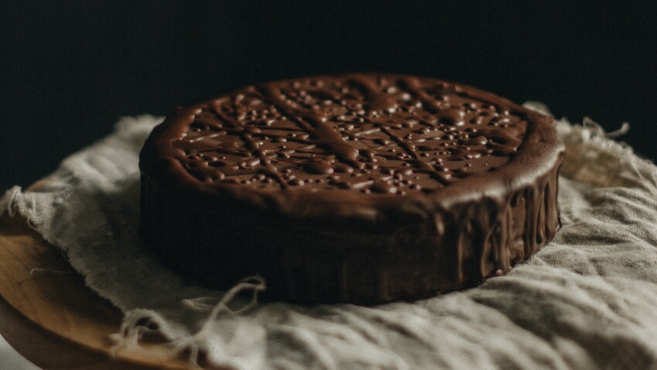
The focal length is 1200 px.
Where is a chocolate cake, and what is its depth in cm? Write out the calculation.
Position in the image: (350, 188)
Edge pixels: (143, 194), (554, 182)
Apparent size = sqrt((554 - 143)^2 + (194 - 182)^2) = 411 px
Real size: about 21.5 cm
Distance from the camera = focal length * real size / apparent size = 1200 * 21.5 / 411 = 62.8 cm
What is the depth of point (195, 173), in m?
0.628
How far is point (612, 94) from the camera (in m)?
0.833
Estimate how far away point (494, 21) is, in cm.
84.5
